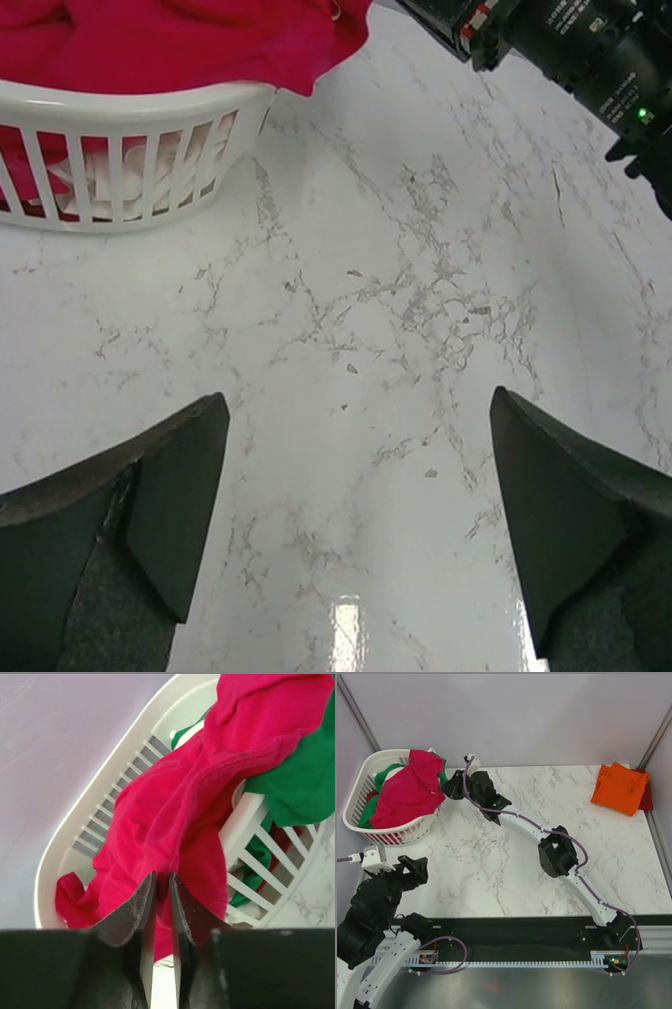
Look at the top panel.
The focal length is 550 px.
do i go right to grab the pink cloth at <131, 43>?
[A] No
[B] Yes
A

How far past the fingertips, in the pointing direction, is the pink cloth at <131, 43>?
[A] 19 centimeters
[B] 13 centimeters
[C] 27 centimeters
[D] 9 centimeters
C

